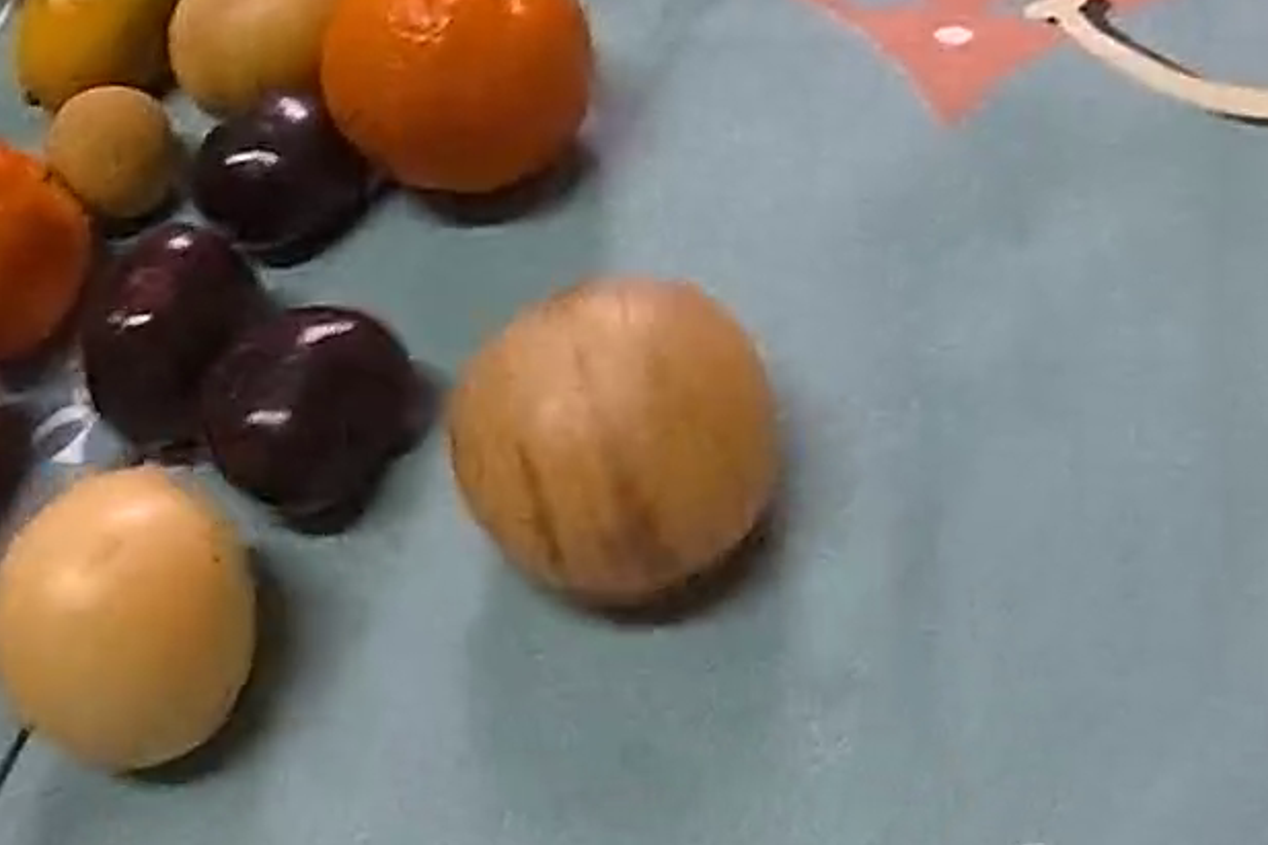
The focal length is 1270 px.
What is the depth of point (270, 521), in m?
0.187
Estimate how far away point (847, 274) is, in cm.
18.7
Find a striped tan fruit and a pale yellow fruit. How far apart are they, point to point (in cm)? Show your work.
Striped tan fruit: pixel (615, 436), depth ~ 14.4 cm
Pale yellow fruit: pixel (120, 615), depth ~ 15.0 cm
Offset in the image plane ~ 6.5 cm
Depth offset = 15.0 - 14.4 = 0.6 cm
Straight-line distance = sqrt(offset in the image plane**2 + depth offset**2) = sqrt(6.5**2 + 0.6**2) = 6.5 cm
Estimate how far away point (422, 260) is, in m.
0.209
